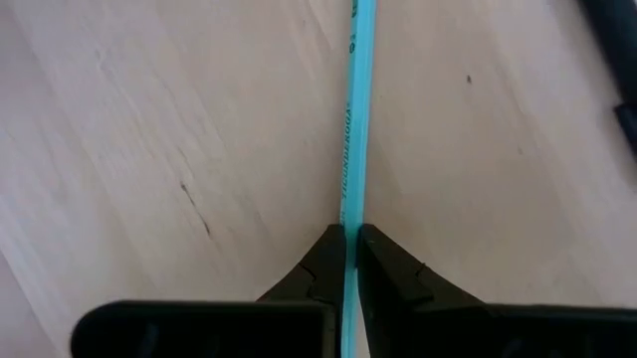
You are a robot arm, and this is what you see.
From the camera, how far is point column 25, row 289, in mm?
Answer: 119 millimeters
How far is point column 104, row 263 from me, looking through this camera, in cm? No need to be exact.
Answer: 12 centimeters
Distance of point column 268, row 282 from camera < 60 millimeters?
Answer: nope
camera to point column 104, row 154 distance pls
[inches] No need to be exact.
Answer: 5 inches
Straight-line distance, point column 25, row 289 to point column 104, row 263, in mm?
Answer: 33 millimeters
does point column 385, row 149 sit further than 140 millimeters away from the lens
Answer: nope
